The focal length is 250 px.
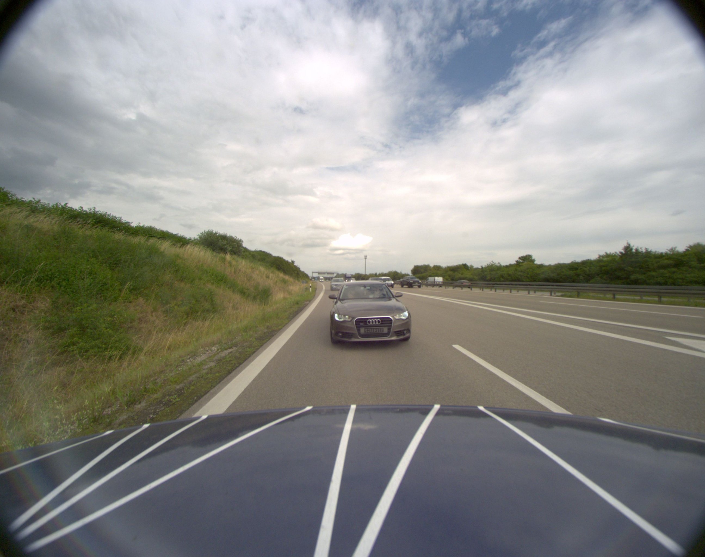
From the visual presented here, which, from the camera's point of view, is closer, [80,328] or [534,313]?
[80,328]

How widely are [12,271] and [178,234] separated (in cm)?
2715

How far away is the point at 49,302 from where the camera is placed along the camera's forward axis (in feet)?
21.3

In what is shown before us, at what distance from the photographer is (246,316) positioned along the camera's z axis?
43.3 ft

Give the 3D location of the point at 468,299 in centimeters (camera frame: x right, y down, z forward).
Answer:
(791, 127, 1713)

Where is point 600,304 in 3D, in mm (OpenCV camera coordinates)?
(13803, 1275, 13825)

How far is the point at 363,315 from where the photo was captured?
5.39m

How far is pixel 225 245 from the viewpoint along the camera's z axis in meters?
46.1

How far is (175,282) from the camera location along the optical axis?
12624 mm

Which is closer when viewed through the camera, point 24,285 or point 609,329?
point 24,285

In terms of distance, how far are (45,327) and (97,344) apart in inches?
40.0

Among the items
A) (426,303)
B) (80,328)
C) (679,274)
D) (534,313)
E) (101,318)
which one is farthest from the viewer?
(679,274)

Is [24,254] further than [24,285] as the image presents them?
Yes

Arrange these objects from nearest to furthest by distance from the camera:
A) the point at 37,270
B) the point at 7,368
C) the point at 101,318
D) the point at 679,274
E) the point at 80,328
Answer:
the point at 7,368, the point at 80,328, the point at 101,318, the point at 37,270, the point at 679,274

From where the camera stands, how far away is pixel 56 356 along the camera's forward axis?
5297 millimetres

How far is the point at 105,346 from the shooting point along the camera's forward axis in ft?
19.1

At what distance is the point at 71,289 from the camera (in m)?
6.89

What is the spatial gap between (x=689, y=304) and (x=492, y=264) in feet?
220

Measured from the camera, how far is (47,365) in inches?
198

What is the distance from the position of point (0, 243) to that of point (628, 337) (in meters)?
16.3

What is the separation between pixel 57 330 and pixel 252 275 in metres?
21.0

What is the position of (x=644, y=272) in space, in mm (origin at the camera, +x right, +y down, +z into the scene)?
(33343, -1048, 28378)

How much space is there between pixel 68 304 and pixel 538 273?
176 ft
